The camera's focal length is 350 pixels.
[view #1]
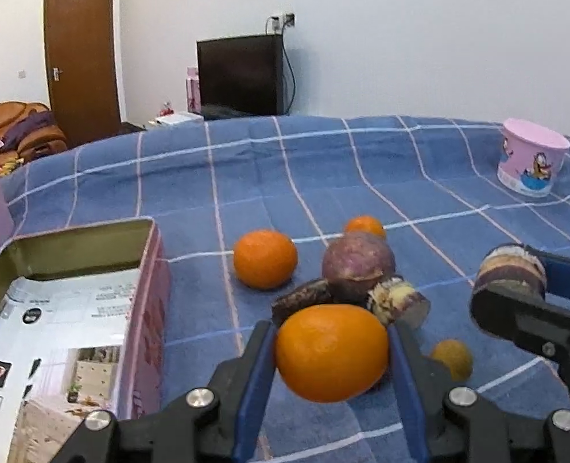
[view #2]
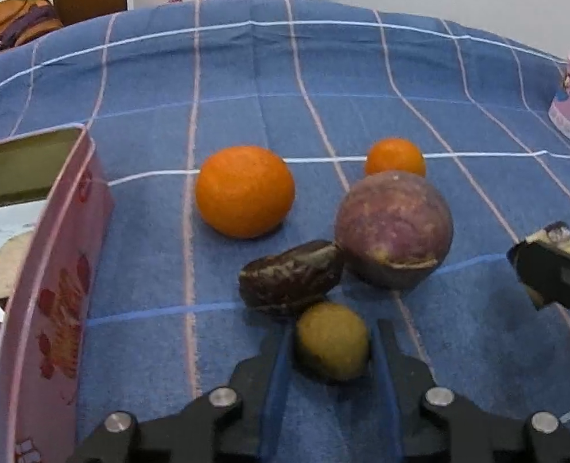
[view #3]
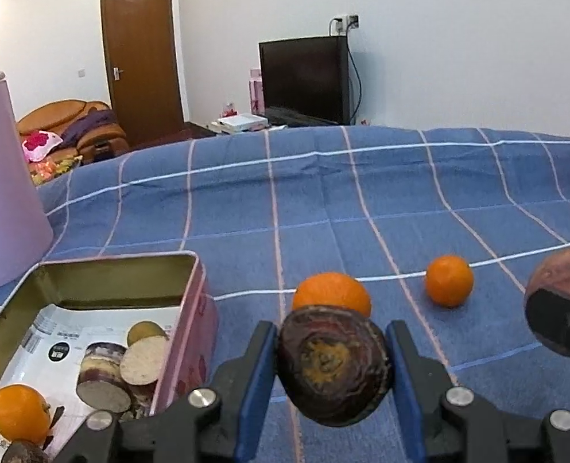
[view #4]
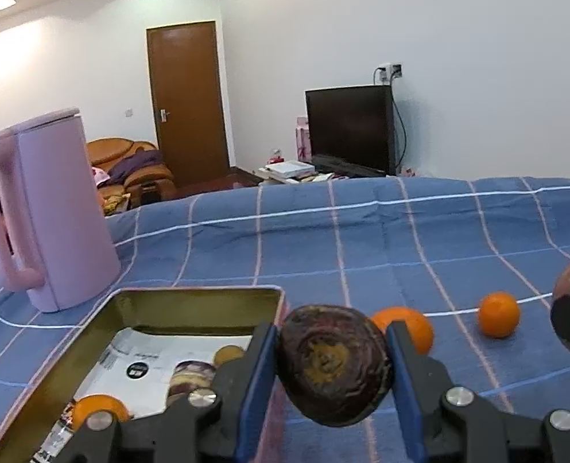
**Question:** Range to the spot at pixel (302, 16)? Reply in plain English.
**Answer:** Looking through the camera, the spot at pixel (302, 16) is about 219 cm away.

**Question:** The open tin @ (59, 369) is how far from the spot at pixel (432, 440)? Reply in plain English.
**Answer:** The straight-line distance between the spot at pixel (432, 440) and the open tin @ (59, 369) is 23 cm.

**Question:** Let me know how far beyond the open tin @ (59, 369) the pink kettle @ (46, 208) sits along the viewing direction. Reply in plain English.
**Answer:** The offset in depth of the pink kettle @ (46, 208) relative to the open tin @ (59, 369) is 12 cm.

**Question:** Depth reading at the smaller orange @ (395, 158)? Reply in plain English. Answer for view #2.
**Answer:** The camera is separated from the smaller orange @ (395, 158) by 17 cm.

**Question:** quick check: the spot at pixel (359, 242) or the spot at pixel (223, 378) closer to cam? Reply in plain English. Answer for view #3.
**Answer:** Of the spot at pixel (359, 242) and the spot at pixel (223, 378), the one in front from the camera's view is the spot at pixel (223, 378).

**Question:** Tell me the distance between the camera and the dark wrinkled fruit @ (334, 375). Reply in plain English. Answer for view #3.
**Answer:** Judging by eye, the dark wrinkled fruit @ (334, 375) is 10 cm from the camera.

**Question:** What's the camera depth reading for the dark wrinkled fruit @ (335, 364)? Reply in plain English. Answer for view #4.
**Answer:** Along the camera's viewing axis, the dark wrinkled fruit @ (335, 364) is 10 cm out.

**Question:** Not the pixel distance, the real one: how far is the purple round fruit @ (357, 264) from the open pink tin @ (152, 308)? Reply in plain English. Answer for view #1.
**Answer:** As the crow flies, the purple round fruit @ (357, 264) to the open pink tin @ (152, 308) is 13 cm.

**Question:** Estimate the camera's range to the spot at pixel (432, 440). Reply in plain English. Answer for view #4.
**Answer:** The distance between the lens and the spot at pixel (432, 440) is 6 cm.

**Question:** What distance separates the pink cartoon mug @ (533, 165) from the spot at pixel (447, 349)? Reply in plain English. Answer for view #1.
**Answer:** Between the pink cartoon mug @ (533, 165) and the spot at pixel (447, 349), the distance is 34 cm.

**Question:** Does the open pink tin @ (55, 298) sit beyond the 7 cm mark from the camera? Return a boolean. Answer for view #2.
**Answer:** true

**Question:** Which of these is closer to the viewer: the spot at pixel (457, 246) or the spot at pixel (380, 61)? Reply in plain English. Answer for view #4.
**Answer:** Measured from the camera, the closer of the spot at pixel (457, 246) and the spot at pixel (380, 61) is the spot at pixel (457, 246).

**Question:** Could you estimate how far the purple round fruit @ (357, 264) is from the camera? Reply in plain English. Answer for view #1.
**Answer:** The distance from the camera to the purple round fruit @ (357, 264) is 21 cm.

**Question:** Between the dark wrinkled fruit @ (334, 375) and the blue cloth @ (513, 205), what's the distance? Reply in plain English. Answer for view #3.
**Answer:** From the dark wrinkled fruit @ (334, 375) to the blue cloth @ (513, 205) it is 34 cm.

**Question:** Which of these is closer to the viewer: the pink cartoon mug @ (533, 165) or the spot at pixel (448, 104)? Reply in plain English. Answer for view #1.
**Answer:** Between the pink cartoon mug @ (533, 165) and the spot at pixel (448, 104), the one more in the foreground is the pink cartoon mug @ (533, 165).

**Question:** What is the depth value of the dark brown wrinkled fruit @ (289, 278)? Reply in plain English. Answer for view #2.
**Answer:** Seen from the camera, the dark brown wrinkled fruit @ (289, 278) lies at a depth of 12 cm.

